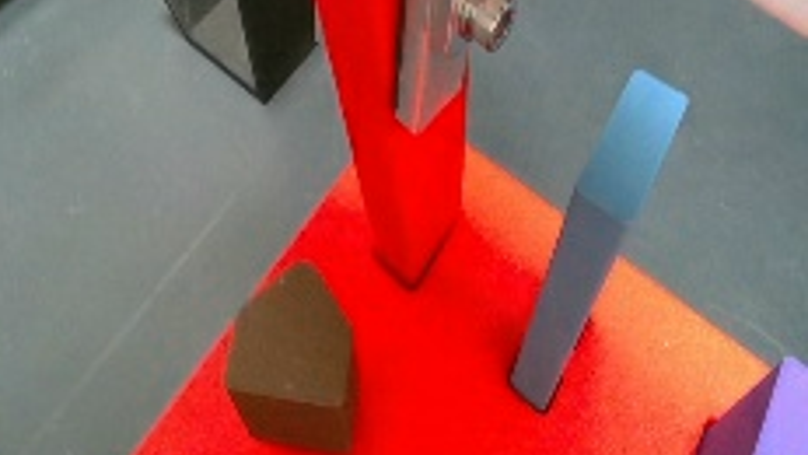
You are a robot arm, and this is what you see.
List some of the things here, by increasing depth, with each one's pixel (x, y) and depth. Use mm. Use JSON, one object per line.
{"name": "blue block", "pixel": [620, 173], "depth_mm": 141}
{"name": "brown block", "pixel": [292, 379], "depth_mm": 174}

